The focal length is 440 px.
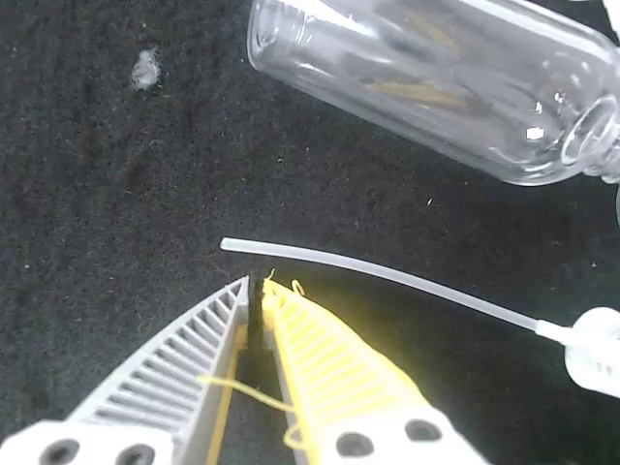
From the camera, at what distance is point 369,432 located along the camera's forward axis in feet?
0.24

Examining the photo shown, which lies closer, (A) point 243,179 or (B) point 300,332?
(B) point 300,332

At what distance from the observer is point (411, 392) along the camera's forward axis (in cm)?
8.3

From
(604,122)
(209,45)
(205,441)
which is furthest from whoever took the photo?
(209,45)

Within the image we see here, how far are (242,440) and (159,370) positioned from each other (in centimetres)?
6.0

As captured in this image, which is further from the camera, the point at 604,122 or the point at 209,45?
the point at 209,45

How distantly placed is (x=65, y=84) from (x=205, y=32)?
50mm

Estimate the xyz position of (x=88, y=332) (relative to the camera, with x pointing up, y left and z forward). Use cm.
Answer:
(-3.4, 6.7, 14.1)

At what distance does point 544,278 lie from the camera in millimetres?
137

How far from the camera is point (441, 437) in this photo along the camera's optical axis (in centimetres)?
7.3

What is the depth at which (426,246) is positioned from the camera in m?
0.14

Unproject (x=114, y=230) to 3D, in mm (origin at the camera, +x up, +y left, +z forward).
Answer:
(-1, 60, 143)

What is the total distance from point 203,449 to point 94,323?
0.07 meters

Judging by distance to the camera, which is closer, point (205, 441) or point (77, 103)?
point (205, 441)

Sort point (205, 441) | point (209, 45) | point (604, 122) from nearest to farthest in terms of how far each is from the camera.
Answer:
point (205, 441) < point (604, 122) < point (209, 45)

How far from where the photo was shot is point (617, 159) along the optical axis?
4.51 inches

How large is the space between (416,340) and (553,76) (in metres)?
0.08

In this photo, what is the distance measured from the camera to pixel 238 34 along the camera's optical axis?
147 mm

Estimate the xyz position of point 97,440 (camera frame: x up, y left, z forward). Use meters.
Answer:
(-0.034, 0.032, 0.069)

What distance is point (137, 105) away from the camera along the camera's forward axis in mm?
147

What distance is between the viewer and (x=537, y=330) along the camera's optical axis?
135mm

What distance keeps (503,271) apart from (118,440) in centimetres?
11.6

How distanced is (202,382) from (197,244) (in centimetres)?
6.2
